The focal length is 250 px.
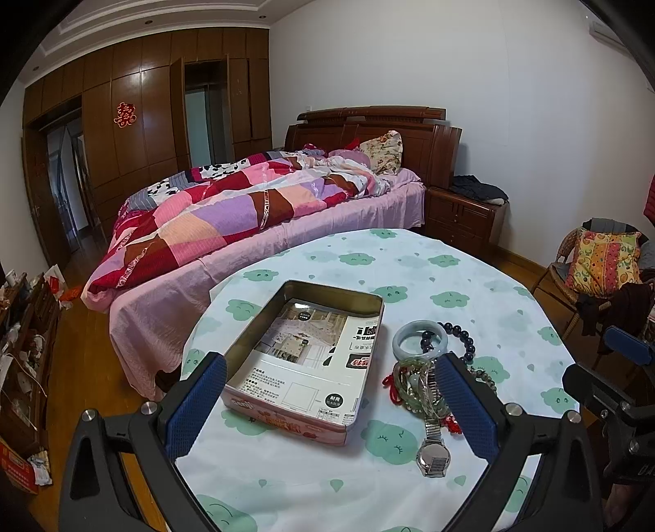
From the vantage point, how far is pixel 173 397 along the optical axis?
0.224 feet

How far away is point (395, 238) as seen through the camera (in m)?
0.568

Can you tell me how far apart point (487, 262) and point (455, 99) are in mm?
1279

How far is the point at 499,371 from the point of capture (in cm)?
26.3

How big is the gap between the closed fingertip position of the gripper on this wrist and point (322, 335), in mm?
213

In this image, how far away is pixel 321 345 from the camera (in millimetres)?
324

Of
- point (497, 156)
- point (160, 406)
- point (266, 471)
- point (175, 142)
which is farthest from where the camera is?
point (175, 142)

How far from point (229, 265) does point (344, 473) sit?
0.822 m

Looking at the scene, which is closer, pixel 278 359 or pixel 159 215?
pixel 278 359

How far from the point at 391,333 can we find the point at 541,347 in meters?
0.245

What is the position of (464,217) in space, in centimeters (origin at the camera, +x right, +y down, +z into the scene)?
(87.5, -42.6, 144.6)

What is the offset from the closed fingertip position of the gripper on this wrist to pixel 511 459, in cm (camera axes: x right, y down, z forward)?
(4.7, 1.1, -9.1)

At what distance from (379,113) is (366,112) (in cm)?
15.0

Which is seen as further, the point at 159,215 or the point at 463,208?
the point at 463,208

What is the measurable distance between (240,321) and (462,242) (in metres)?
1.594

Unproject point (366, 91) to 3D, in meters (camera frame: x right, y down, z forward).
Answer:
(0.346, -1.817, 1.877)

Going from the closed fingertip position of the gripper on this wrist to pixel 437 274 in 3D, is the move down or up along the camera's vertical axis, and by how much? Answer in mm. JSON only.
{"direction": "up", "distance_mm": 49}

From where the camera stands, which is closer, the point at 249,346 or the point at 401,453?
the point at 401,453

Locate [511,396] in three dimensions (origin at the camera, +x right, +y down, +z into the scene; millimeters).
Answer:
(223, 140, 225)

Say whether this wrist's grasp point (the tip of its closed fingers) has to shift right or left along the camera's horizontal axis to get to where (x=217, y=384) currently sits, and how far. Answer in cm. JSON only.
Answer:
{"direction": "left", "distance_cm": 4.8}

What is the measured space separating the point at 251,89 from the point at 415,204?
9.510ft

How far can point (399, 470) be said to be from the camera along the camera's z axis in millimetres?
181

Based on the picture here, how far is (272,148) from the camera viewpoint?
10.795 ft

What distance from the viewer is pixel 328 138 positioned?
87.30 inches

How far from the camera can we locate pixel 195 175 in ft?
5.711

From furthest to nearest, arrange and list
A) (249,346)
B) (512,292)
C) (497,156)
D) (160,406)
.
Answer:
1. (497,156)
2. (512,292)
3. (249,346)
4. (160,406)

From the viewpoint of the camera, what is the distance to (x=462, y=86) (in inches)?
49.81
